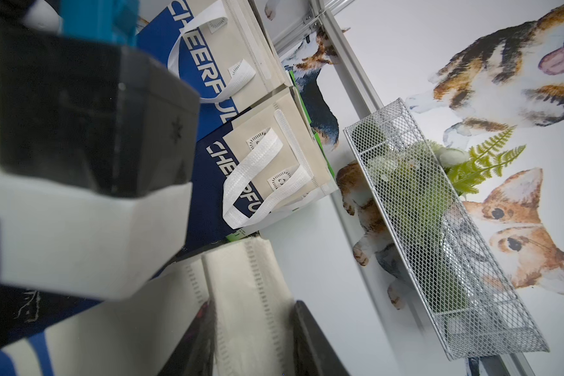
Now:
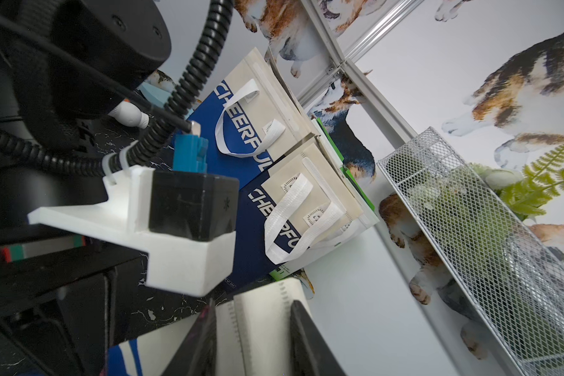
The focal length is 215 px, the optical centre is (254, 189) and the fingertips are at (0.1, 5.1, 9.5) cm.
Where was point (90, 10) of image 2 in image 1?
out of view
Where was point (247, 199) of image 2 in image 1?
[205, 153]
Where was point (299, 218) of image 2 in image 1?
[263, 180]
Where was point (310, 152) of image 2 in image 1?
[283, 104]
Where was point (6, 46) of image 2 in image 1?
out of view
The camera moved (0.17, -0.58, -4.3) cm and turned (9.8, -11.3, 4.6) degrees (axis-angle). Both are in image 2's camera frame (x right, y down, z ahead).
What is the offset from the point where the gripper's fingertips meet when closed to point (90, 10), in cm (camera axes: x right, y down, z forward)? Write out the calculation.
Match in image 1: out of view, so can't triangulate
Estimated depth ≈ 8.2 cm
Right of the camera ≈ -6.2 cm
Down from the camera ≈ -6.4 cm
Offset = (right, down, depth) − fingertips = (-6.2, -6.4, 8.2) − (0.1, 5.1, 9.5) = (-6.3, -11.5, -1.3) cm
If I closed now, would that point be between the fingertips? no
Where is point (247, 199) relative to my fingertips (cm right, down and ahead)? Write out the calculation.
Match in image 1: (205, 153)
Lens distortion: small
Corrected for the turn = (205, 153) rotated by (-9.8, 11.3, -4.6) degrees = (247, 193)
Parallax in y = 193 − 199 = -6 px, too small to triangulate
Estimated depth ≈ 31.6 cm
Right of the camera = (x − centre x) × depth ÷ focal length = (247 − 254) × 31.6 ÷ 215 = -1.0 cm
Down from the camera = (y − centre y) × depth ÷ focal length = (199 − 189) × 31.6 ÷ 215 = 1.5 cm
Offset = (right, down, depth) − fingertips = (-1.0, 1.5, 31.6) − (0.1, 5.1, 9.5) = (-1.1, -3.6, 22.1) cm
If I closed now, would that point be between the fingertips? no
